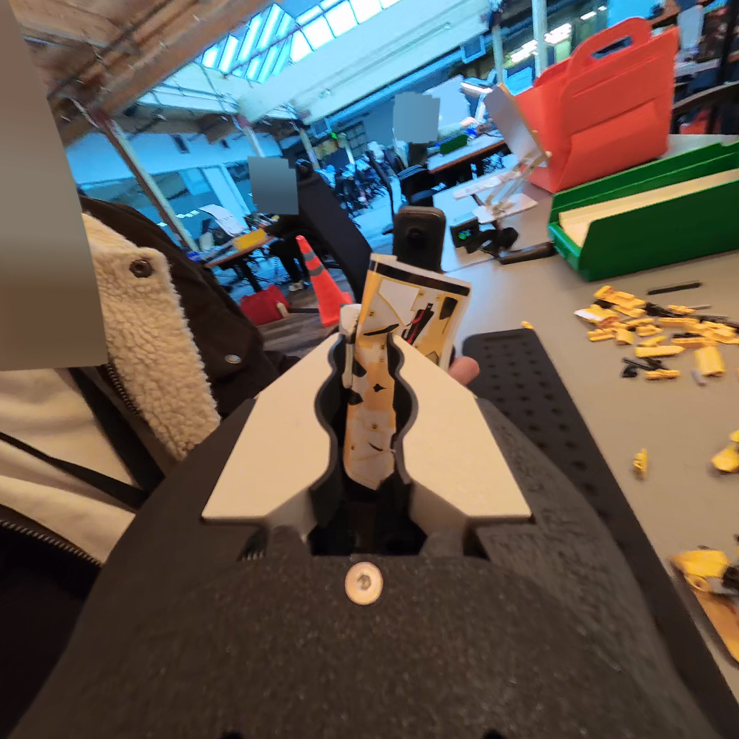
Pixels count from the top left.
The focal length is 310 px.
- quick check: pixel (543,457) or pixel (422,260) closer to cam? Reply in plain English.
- Pixel (543,457) is closer.
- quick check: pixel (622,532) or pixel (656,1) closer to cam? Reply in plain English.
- Pixel (622,532) is closer.
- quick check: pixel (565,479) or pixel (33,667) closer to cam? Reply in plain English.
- Pixel (565,479) is closer.
